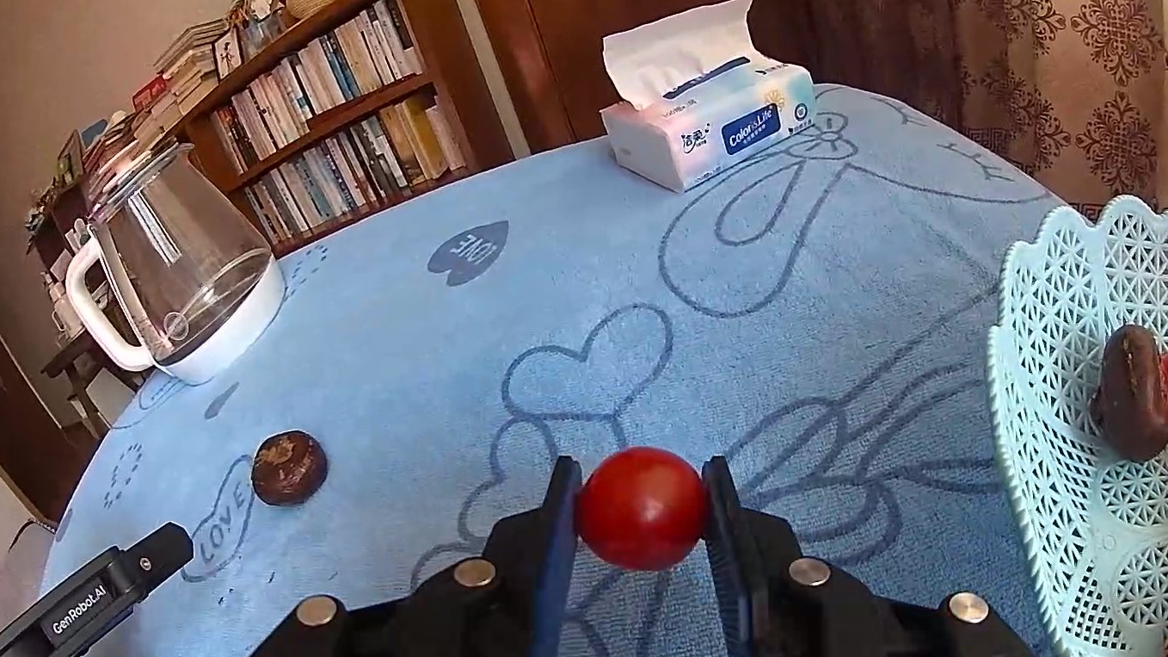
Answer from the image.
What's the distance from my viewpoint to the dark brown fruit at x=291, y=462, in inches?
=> Approximately 8 in
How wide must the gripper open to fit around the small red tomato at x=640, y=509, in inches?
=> Approximately 1 in
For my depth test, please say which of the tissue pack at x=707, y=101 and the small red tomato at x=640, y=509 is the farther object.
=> The tissue pack
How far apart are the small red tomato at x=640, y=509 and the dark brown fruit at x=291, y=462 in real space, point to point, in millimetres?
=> Approximately 188 mm
